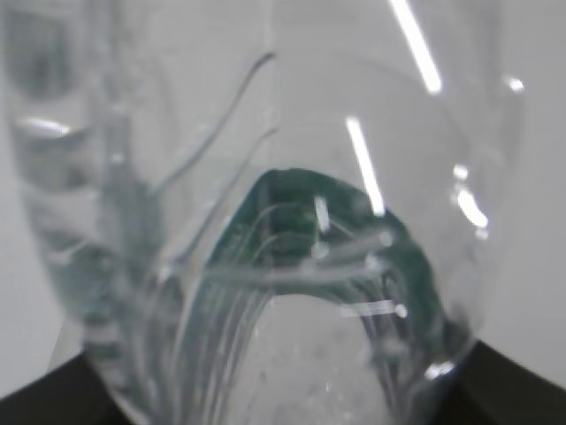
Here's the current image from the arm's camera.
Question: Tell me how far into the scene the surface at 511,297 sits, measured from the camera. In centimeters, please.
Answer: 31.9

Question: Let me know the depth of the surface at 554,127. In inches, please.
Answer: 13.5

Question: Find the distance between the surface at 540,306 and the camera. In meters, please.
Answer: 0.315

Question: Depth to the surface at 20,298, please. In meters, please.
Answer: 0.384

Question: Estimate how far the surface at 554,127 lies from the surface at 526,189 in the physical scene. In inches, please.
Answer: 2.2

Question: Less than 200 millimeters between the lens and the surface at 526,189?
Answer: Nope.

